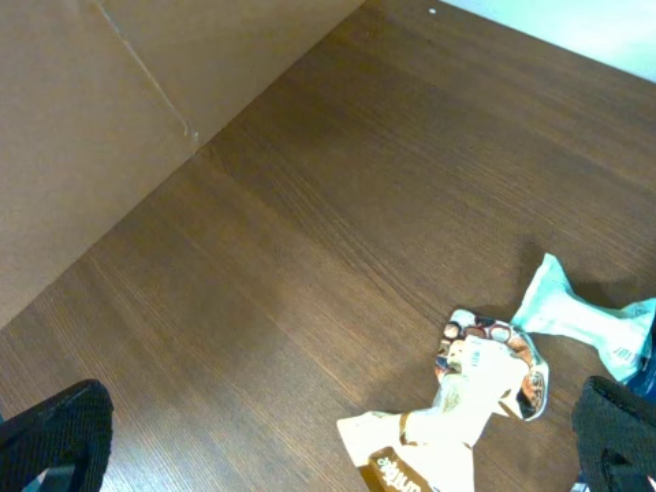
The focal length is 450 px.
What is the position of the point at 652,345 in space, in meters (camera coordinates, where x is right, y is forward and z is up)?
(0.302, 0.388, -0.092)

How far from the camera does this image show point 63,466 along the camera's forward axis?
2.93 inches

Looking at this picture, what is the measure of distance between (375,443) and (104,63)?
474mm

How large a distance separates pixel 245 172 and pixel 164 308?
0.202m

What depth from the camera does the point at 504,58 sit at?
0.593m

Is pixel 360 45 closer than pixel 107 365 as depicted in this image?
No

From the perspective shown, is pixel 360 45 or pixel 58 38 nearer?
pixel 58 38

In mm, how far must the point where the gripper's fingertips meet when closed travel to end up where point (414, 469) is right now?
313

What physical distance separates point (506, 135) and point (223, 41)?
378mm

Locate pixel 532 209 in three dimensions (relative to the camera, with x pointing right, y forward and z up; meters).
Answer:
(0.230, 0.483, 0.041)

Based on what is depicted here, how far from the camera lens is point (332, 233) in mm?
531

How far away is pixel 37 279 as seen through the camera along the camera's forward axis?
580 millimetres

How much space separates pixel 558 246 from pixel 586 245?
2.9cm

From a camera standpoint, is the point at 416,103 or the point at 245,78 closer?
the point at 416,103

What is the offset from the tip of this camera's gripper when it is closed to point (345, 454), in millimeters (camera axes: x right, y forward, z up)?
(11, 323, -163)

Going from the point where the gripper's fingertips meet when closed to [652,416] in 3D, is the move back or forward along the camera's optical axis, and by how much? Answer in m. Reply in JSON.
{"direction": "back", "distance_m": 0.022}

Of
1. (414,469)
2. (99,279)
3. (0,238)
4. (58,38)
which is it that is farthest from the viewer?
(99,279)

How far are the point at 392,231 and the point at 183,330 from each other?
0.265 m

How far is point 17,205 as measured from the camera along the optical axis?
510mm

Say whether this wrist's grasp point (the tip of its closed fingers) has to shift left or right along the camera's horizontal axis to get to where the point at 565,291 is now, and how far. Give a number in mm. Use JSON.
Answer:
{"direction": "right", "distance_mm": 210}

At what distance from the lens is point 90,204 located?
573 millimetres

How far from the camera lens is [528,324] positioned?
0.409 m

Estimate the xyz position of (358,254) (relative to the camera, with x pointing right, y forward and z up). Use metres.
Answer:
(0.036, 0.510, -0.010)

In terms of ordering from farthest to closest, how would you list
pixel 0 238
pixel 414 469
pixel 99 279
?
pixel 99 279
pixel 0 238
pixel 414 469

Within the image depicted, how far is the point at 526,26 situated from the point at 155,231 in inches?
22.82

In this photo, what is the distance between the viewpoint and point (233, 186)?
60.1 centimetres

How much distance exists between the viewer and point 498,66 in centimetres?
58.9
